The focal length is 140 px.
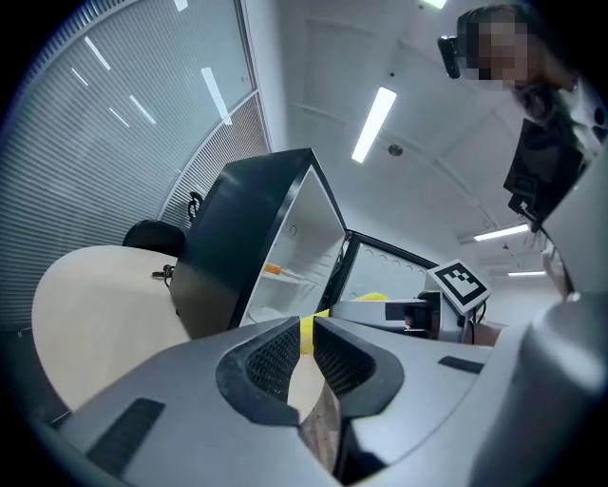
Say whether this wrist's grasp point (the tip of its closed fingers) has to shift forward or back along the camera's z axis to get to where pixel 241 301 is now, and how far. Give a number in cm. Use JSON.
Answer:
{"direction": "forward", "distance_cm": 9.7}

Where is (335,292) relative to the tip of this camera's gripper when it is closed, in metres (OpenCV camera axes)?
(0.105, 0.125, 0.402)

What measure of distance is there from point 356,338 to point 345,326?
0.017 meters

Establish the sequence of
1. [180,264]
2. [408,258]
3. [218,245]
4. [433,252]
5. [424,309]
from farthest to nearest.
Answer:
[433,252] > [408,258] > [180,264] > [218,245] > [424,309]

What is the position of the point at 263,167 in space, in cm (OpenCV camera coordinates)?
(-9.1, -16.8, 28.6)

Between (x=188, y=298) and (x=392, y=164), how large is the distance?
3555 millimetres

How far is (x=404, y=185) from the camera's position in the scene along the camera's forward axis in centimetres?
279.8

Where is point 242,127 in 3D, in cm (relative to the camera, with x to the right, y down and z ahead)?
(-64.8, -120.5, 117.2)

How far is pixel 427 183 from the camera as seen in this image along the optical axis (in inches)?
96.88

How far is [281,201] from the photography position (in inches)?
8.95

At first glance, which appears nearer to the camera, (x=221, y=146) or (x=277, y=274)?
(x=277, y=274)

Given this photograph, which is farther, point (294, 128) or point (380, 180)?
point (380, 180)

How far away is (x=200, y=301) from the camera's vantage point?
0.244 m

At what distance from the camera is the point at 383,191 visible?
2.988 metres

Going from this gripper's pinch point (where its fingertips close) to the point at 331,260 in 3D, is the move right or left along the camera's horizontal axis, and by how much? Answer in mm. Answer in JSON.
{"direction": "right", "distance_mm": 93}

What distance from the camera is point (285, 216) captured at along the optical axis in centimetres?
24.1

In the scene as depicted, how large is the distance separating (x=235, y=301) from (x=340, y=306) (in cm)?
16.0

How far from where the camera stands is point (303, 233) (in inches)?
24.97

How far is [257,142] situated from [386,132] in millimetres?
2232

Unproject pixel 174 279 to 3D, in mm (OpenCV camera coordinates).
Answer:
(-396, 105, 338)

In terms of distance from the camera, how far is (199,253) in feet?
0.972

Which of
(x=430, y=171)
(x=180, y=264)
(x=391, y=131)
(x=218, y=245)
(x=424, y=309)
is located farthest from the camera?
(x=430, y=171)

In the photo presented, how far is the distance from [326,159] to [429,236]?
3.095 meters

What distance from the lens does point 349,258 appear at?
0.532 meters

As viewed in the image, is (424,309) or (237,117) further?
(237,117)

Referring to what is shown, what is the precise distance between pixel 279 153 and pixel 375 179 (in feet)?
11.410

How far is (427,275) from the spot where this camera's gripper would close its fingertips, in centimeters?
13.9
